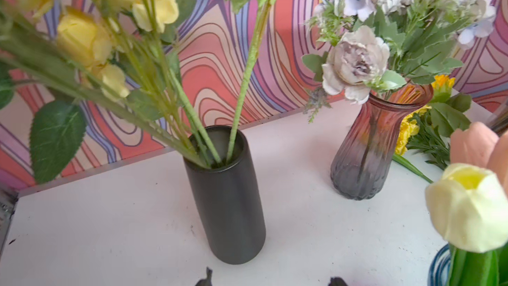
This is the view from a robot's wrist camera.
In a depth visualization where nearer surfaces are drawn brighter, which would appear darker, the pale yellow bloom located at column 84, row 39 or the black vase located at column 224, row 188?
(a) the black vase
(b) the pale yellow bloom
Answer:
a
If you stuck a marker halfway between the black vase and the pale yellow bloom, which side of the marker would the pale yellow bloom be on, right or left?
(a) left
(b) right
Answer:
a
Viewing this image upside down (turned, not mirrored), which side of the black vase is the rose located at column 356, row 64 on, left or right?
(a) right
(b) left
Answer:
b
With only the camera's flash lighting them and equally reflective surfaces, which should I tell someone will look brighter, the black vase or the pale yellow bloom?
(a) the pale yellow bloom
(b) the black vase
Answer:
a
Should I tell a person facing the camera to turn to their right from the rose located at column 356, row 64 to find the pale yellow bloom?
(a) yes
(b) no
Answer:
a
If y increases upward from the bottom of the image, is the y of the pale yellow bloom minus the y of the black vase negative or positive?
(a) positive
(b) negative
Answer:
a
